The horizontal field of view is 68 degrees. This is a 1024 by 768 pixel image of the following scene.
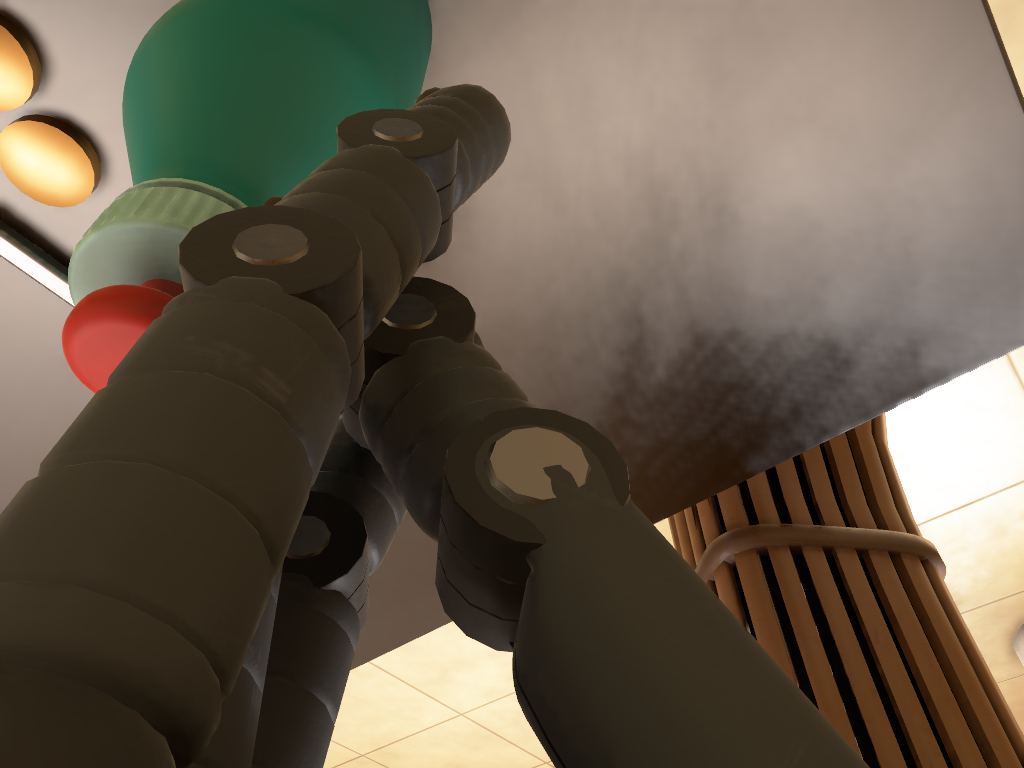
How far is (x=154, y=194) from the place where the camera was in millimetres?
147

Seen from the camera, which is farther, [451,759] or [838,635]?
[451,759]

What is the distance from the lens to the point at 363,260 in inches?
3.24

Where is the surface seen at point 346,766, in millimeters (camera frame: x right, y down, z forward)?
(-541, 1250, 2503)

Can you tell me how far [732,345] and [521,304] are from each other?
11.6 centimetres

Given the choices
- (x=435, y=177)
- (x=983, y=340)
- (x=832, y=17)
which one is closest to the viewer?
(x=435, y=177)

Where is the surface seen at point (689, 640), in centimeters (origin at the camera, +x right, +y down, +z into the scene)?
(1.6, 2.3, 7.0)

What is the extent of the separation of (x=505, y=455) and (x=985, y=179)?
0.356 metres

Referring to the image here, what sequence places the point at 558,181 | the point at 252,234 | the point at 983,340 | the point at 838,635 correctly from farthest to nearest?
1. the point at 838,635
2. the point at 983,340
3. the point at 558,181
4. the point at 252,234

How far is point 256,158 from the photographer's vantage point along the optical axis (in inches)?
6.66

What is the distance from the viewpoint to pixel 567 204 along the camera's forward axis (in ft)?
1.167

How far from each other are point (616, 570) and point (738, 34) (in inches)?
11.56

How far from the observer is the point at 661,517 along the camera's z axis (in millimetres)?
500

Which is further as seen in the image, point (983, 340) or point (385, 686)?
point (385, 686)

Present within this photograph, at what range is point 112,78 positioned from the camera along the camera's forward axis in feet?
1.042

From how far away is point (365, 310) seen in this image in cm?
8.4

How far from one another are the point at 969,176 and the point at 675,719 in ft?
1.196

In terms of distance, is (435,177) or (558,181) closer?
(435,177)

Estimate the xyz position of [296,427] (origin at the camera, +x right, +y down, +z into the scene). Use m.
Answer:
(-0.018, 0.004, 0.064)

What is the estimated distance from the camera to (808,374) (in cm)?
42.3

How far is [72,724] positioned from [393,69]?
205 millimetres

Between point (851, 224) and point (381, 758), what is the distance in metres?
2.532

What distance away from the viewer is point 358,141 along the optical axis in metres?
0.098
